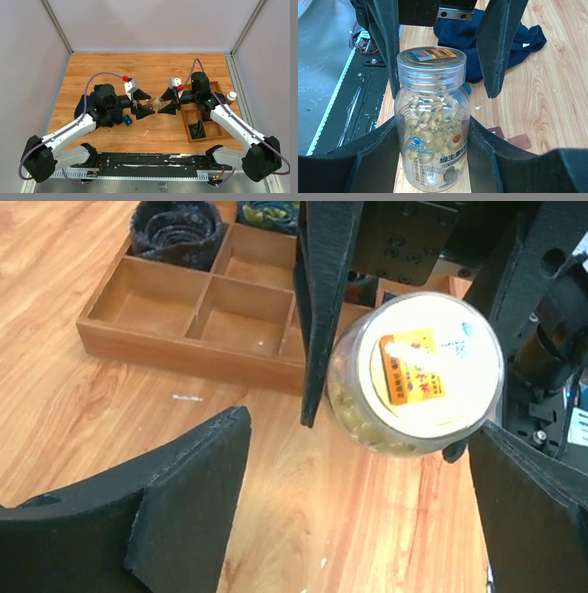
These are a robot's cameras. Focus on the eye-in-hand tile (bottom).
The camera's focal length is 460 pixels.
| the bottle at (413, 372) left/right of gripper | right |
